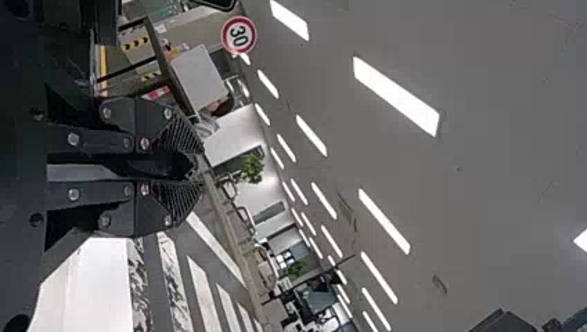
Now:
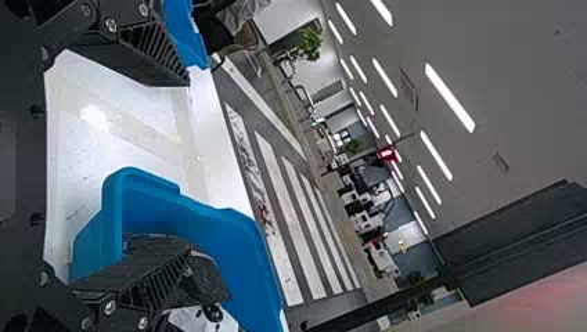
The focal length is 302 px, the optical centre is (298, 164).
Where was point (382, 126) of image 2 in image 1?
[325, 247]
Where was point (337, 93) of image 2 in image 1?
[279, 213]
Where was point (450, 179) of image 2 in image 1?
[396, 302]
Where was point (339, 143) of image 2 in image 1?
[282, 265]
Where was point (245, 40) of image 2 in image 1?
hidden
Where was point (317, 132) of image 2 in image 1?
[259, 253]
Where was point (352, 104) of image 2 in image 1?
[294, 224]
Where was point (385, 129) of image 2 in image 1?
[328, 250]
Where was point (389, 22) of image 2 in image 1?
[324, 153]
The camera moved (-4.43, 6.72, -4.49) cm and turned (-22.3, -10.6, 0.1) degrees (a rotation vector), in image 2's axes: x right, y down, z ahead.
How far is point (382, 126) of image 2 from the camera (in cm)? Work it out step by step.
In image 1: (325, 247)
Lens distortion: small
Without the rotation = (325, 247) rotated by (22.3, 10.6, -0.1) degrees = (382, 128)
Parallax in y = 128 − 126 = 2 px, too small to triangulate
Depth ≈ 756.0 cm
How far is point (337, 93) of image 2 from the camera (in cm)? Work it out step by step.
In image 1: (279, 213)
Lens distortion: small
Without the rotation = (279, 213) rotated by (22.3, 10.6, -0.1) degrees = (336, 93)
Parallax in x = 336 − 337 = -1 px, too small to triangulate
Depth ≈ 759.9 cm
